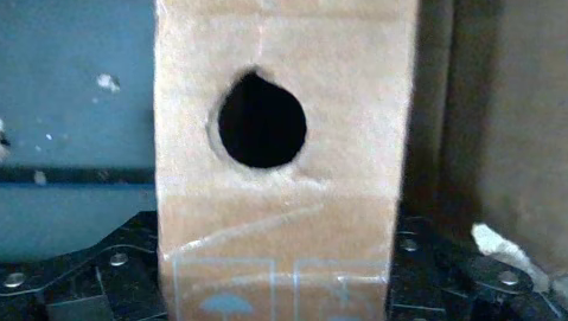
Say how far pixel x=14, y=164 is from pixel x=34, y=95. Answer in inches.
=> Around 1.4 in
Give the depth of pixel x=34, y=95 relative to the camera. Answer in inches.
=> Around 9.1 in
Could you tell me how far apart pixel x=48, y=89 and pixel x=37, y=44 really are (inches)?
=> Around 0.8 in
